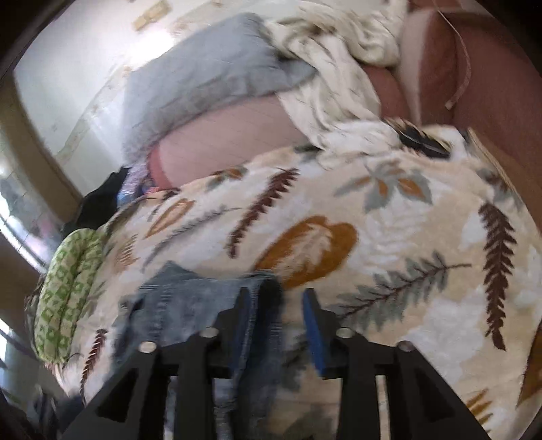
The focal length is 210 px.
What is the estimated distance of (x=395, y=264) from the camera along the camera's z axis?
0.213 m

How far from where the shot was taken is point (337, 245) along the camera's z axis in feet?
0.863

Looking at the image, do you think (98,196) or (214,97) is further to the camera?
(98,196)

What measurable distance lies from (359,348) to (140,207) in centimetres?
73.8

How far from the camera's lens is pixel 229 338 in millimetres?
78

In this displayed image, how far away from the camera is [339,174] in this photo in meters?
0.355

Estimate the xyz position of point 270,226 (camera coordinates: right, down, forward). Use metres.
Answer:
(-0.007, -0.019, 0.333)

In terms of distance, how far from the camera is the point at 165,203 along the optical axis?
57.5cm

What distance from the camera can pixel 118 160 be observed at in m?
0.834

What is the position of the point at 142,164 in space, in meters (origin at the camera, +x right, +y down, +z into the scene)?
(-0.484, -0.271, 0.614)

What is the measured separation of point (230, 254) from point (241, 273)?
48mm

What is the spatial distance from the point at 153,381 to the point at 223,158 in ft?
1.794

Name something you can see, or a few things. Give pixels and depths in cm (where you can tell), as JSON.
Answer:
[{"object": "jeans", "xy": [190, 305], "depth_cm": 20.5}, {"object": "green cushion", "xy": [64, 291]}, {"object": "leaf-print blanket", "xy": [407, 254], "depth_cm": 21.4}, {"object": "grey pillow", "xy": [210, 74], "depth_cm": 36.6}]

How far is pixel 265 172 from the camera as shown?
1.491ft

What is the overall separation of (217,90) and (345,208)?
41.2cm

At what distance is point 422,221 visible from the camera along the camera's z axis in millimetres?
230

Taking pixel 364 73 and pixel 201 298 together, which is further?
pixel 364 73

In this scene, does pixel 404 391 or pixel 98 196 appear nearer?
pixel 404 391
